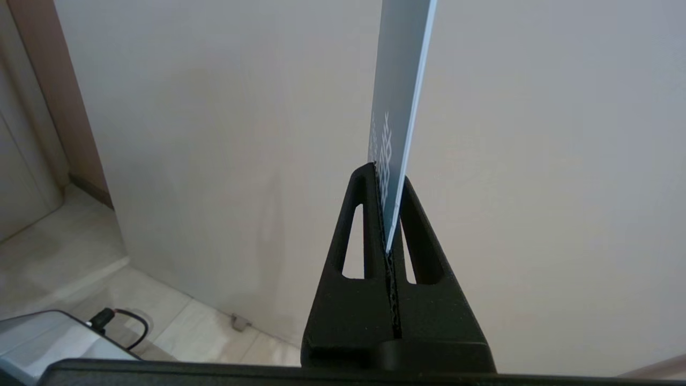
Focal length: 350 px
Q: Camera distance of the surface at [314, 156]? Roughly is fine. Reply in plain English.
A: The estimated depth of the surface at [314, 156] from the camera is 429 mm.
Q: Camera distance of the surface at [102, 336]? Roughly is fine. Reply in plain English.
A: The estimated depth of the surface at [102, 336] from the camera is 555 mm.
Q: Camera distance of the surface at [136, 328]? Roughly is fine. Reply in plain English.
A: The estimated depth of the surface at [136, 328] from the camera is 750 mm.
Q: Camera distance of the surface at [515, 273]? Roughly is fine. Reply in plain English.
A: The estimated depth of the surface at [515, 273] from the camera is 438 mm.
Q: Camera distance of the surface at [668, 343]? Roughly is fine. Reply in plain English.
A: The estimated depth of the surface at [668, 343] from the camera is 422 mm.
